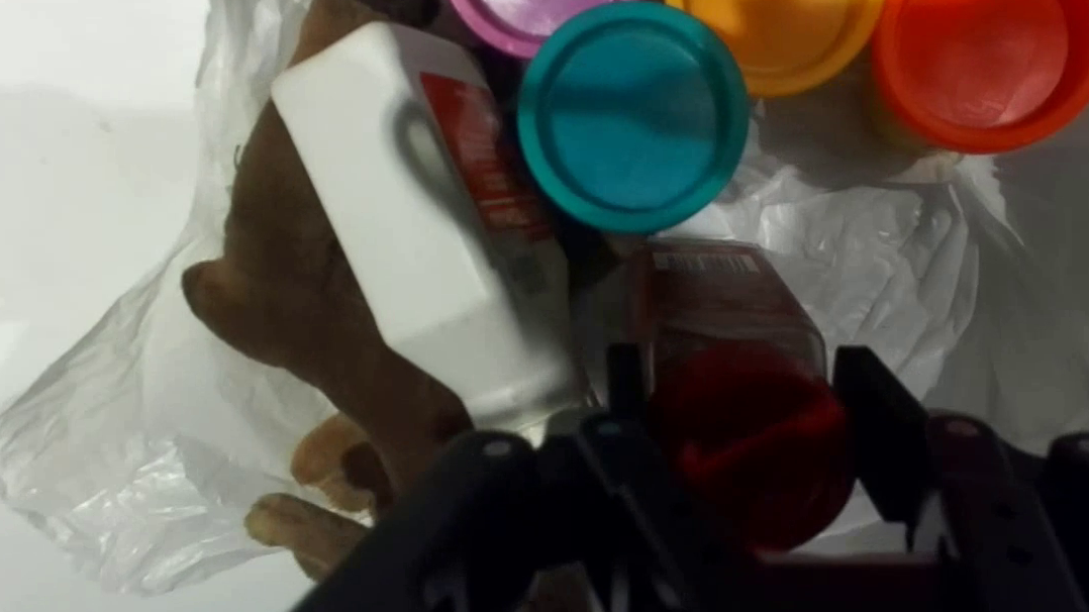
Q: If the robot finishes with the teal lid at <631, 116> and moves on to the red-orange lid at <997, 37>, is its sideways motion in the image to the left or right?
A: right
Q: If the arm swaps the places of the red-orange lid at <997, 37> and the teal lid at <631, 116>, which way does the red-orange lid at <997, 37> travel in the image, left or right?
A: left
